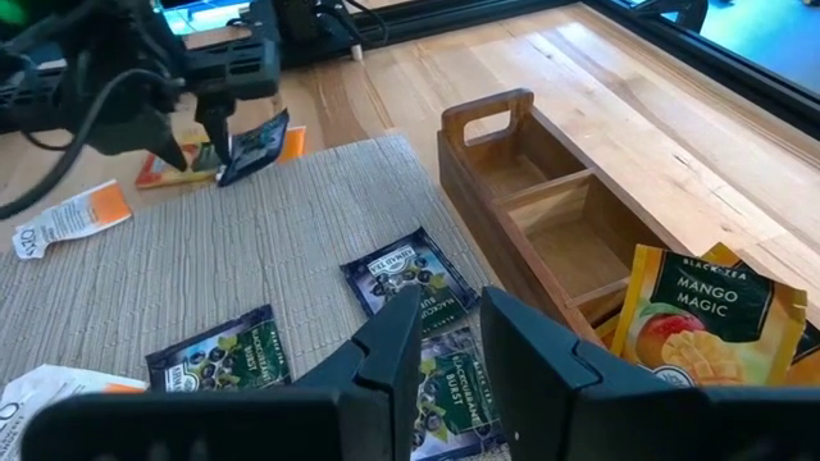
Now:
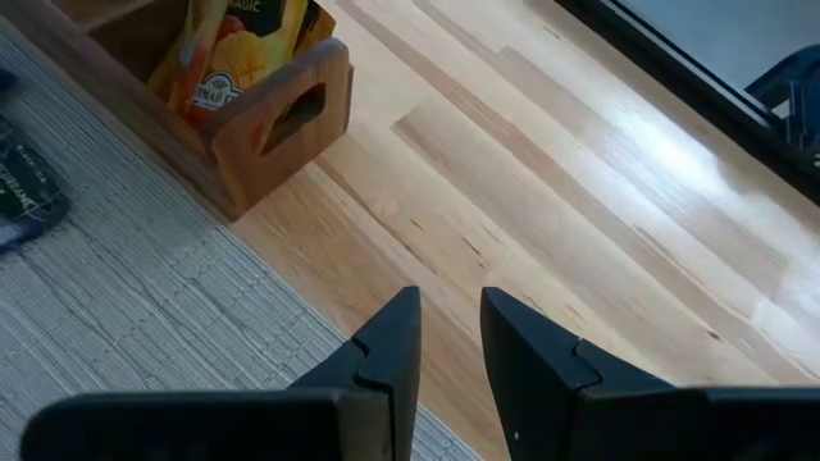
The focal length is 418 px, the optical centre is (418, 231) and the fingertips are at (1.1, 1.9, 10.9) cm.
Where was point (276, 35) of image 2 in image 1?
[751, 345]
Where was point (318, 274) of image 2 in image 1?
out of view
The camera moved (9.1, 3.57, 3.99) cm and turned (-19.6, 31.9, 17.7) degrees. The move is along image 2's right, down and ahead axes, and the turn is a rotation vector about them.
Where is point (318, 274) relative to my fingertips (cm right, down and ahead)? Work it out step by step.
In image 1: out of view, so can't triangulate
Depth by eye: about 19.6 cm
Right of the camera = (x - centre x) * depth / focal length = (318 - 418) * 19.6 / 418 = -4.7 cm
Down from the camera = (y - centre y) * depth / focal length = (274 - 231) * 19.6 / 418 = 2.0 cm
From the fingertips = (right, down, depth) - fingertips = (-4.7, 2.0, 19.6) - (1.1, 1.9, 10.9) = (-5.8, 0.1, 8.7) cm
Between the fingers? no
